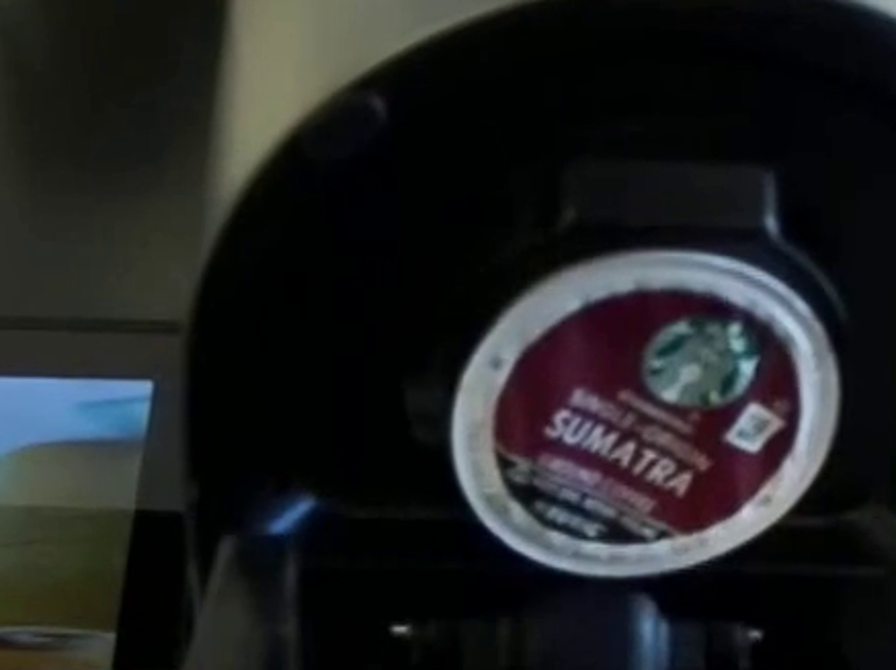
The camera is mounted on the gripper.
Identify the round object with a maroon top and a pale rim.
It is a Starbucks Sumatra single-serve coffee pod.
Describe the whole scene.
A Starbucks Sumatra coffee pod with a maroon lid and white rim sits tilted in a black machine that looks like a coffee maker. Part of a lit screen with a blue and yellowish picture is visible at the left edge. The image is dim and slightly blurry, with a plain greyish background.
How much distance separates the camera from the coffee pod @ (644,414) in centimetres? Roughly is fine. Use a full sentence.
Judging by eye, the coffee pod @ (644,414) is 20cm from the camera.
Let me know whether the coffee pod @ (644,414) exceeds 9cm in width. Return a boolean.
false
